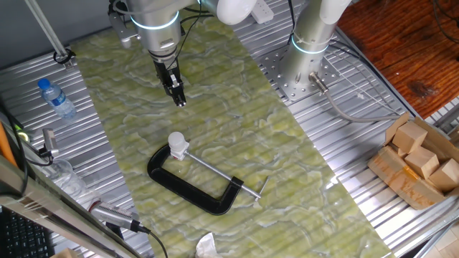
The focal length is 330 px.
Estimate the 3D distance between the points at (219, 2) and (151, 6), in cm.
13.0
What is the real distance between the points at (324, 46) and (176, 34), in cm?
55.4
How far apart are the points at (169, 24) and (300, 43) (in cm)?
52.1
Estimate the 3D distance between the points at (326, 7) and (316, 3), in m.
0.034
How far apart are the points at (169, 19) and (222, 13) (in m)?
0.120
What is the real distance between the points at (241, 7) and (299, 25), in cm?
45.3
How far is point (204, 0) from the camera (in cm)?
64.0
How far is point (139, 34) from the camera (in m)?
0.712
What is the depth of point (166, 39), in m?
0.714
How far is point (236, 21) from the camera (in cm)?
65.7
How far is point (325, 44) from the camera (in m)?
1.064
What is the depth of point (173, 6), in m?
0.660
